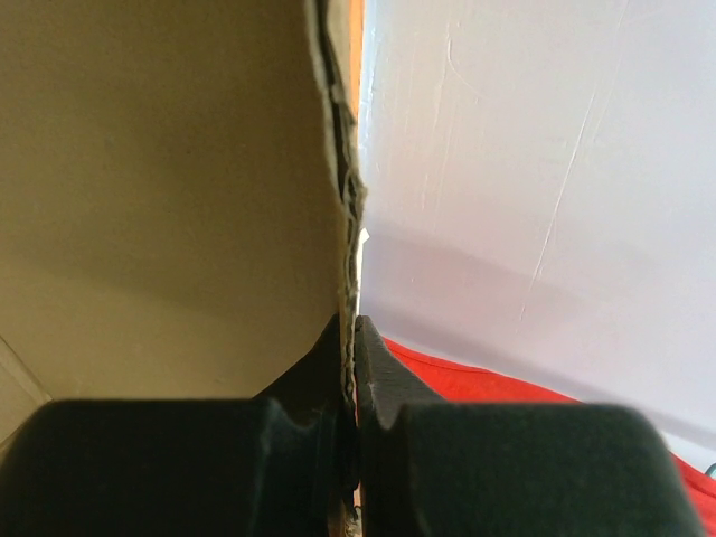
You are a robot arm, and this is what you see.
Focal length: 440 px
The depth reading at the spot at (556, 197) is 46.9 cm.
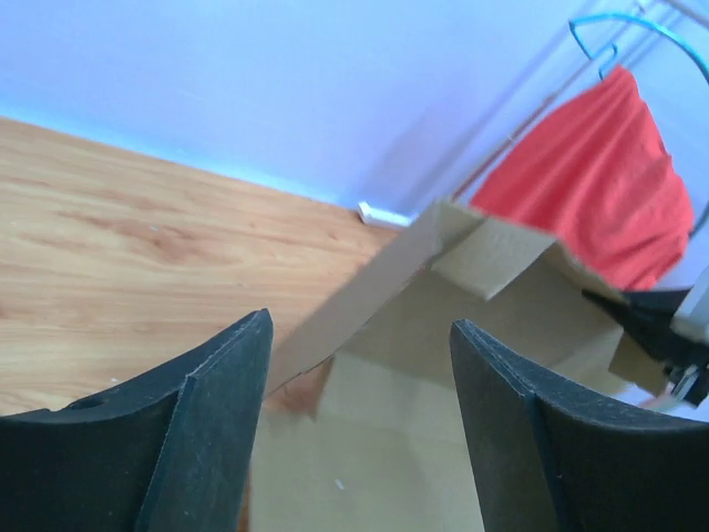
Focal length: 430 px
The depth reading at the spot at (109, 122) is 50.2 cm.
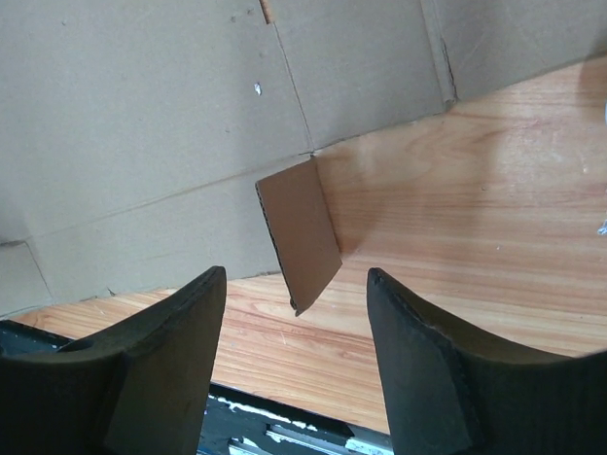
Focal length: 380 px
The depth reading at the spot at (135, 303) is 27.6 cm.
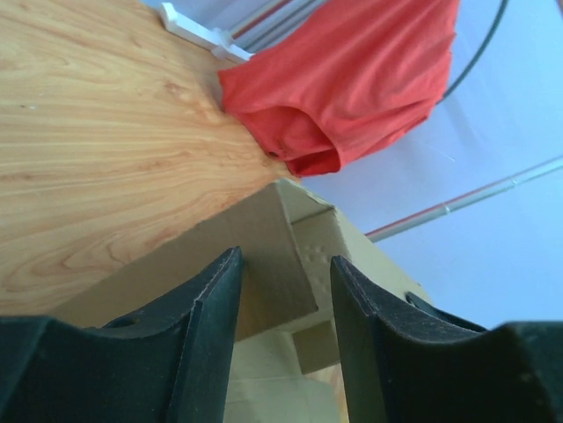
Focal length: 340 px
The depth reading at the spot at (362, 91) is 59.5 cm.
